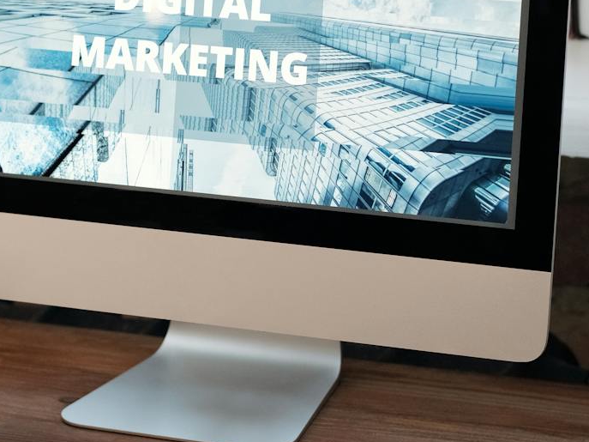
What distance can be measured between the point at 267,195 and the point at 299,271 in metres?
0.06

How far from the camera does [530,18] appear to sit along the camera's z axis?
1.16m

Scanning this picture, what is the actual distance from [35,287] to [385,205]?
0.29m

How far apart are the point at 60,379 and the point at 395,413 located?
0.28m

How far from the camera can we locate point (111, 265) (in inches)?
49.2

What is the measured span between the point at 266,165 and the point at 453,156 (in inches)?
5.5

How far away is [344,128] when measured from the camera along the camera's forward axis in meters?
1.19

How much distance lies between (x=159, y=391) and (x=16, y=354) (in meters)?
0.18

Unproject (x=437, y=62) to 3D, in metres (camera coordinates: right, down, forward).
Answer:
(0.10, -0.11, 1.18)

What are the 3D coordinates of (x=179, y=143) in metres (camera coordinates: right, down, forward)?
(-0.09, -0.06, 1.22)

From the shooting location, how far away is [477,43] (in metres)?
1.17

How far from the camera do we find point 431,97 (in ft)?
3.87

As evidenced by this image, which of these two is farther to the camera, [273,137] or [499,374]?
[499,374]

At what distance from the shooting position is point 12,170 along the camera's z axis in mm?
1263

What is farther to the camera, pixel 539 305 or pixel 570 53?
pixel 570 53

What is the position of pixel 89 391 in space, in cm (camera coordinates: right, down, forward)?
(-17, 14, 133)

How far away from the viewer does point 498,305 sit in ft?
3.87

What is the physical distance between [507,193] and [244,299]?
21cm

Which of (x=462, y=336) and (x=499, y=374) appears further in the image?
(x=499, y=374)

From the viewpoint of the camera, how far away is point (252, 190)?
122 centimetres

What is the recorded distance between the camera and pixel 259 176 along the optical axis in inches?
47.8
